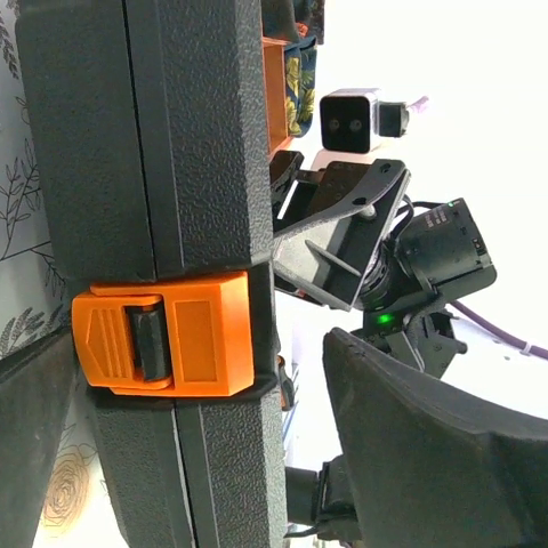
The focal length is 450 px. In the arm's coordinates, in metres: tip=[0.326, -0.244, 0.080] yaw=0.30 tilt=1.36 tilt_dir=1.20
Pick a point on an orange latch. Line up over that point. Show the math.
Orange latch: pixel (203, 316)
Where the gripper would land: (200, 335)
Offset right in the image ≈ -0.024 m
Offset up in the image ≈ 0.008 m
Image right, in the arm's axes = (cos(yaw), sin(yaw)) = (cos(0.30), sin(0.30)) = (0.955, 0.296)
Image up, in the arm's axes = (-sin(yaw), cos(yaw)) = (-0.296, 0.955)
Move = offset right * image right + offset up * image up = -0.024 * (0.955, 0.296) + 0.008 * (-0.296, 0.955) = (-0.025, 0.001) m
New position = tip + move = (0.326, -0.244) + (-0.025, 0.001) = (0.301, -0.243) m
Distance to move = sqrt((-0.025)^2 + 0.001^2) = 0.025 m
Lined up to begin with (within 0.02 m)? 0.025 >= 0.02, so no
